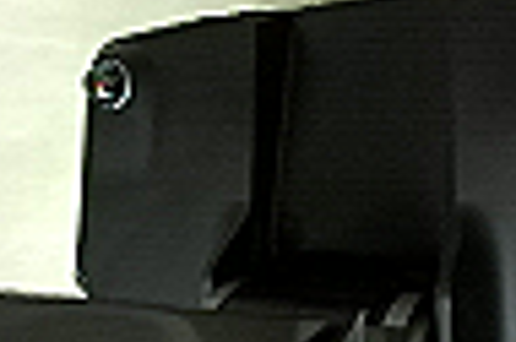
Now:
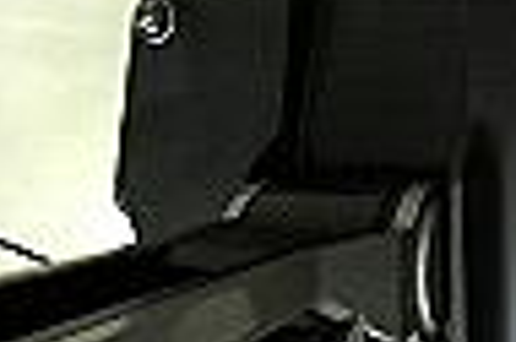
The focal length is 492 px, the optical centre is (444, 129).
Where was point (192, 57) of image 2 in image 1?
[151, 125]
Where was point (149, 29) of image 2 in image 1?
[103, 95]
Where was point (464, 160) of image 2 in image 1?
[454, 265]
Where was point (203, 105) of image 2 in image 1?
[165, 182]
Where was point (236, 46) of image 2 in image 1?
[198, 115]
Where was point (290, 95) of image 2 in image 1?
[259, 172]
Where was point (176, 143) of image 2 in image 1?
[138, 223]
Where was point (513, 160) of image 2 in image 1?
[511, 262]
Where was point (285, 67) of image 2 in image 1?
[252, 142]
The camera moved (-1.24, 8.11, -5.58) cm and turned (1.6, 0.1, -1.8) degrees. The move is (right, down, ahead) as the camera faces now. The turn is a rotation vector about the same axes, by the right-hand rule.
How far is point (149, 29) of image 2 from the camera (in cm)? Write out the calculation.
In image 1: (103, 95)
Lens distortion: small
With the camera's turn undone = (103, 95) rotated by (-1.6, -0.1, 1.8) degrees = (103, 98)
Disparity in y = 98 - 29 = 69 px
Pixels from centre = 98 - 129 = -31 px
Depth = (focal length * move down - pixels from centre * move ahead) / disparity = (492 * 8.11 - (-31) * (-5.58)) / 69 = (3990.12 - 172.98) / 69 = 3817.14 / 69 = 55.3 cm
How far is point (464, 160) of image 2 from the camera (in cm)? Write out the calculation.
In image 1: (454, 265)
Lens distortion: small
With the camera's turn undone = (454, 265) rotated by (-1.6, -0.1, 1.8) degrees = (449, 280)
Disparity in y = 280 - 160 = 120 px
Pixels from centre = 280 - 129 = 151 px
Depth = (focal length * move down - pixels from centre * move ahead) / disparity = (492 * 8.11 - 151 * (-5.58)) / 120 = (3990.12 - (-842.58)) / 120 = 4832.7 / 120 = 40.3 cm
